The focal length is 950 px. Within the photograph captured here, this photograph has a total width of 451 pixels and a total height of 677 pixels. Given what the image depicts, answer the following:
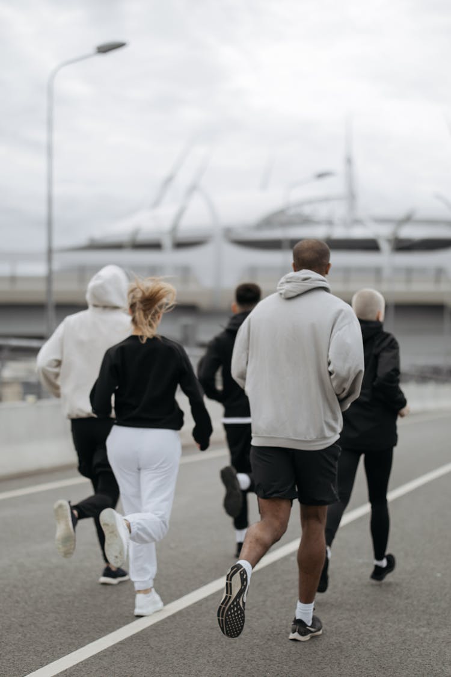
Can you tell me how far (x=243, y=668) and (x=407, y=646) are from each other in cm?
90

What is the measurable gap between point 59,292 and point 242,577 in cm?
6613

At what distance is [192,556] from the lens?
6719mm

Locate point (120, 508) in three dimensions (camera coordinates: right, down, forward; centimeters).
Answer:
(-95, 154, 861)

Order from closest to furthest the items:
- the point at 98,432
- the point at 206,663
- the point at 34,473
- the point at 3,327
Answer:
the point at 206,663, the point at 98,432, the point at 34,473, the point at 3,327

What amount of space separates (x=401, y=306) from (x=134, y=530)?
73.9 m

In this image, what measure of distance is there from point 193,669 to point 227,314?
72011 millimetres

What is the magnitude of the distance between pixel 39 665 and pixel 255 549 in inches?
43.4

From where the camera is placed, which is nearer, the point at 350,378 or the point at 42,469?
the point at 350,378

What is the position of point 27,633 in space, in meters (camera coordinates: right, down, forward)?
(-1.00, 1.49, 4.80)

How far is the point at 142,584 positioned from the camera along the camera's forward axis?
17.0ft

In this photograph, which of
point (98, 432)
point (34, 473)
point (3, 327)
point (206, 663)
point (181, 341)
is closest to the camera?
point (206, 663)

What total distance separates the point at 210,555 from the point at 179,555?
0.73ft

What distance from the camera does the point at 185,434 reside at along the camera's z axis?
15086 mm

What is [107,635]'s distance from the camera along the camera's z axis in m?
4.79

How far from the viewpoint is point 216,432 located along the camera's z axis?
16.4 metres

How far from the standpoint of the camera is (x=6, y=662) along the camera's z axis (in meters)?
4.31

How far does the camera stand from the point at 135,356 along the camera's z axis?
5215 millimetres

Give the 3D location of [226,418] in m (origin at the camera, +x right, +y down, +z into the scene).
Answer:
(0.01, 0.58, 6.87)

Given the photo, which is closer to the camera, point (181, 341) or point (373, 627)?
point (373, 627)

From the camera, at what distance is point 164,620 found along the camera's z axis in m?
5.09

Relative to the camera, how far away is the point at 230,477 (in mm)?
6383

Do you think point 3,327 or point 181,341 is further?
point 3,327
